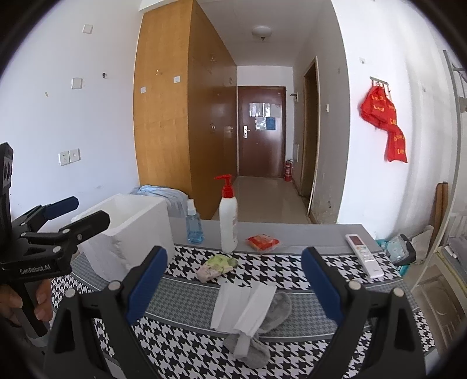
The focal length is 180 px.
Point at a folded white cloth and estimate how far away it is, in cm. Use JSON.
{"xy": [245, 309], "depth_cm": 25.8}
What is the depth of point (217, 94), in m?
2.006
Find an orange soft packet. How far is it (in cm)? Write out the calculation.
Pixel: (263, 242)
Opposite edges: (248, 238), (275, 248)
Apparent size = √((275 - 248)² + (248 - 238)²) = 29 px
Actual size ≈ 7.8 cm
Depth = focal length · actual size / apparent size = 180 · 7.8 / 29 = 48.4 cm
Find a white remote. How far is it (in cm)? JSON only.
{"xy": [363, 255], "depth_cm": 35.9}
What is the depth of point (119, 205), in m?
0.406
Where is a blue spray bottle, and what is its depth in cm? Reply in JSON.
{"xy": [194, 226], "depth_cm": 47.5}
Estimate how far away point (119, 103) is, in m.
1.149
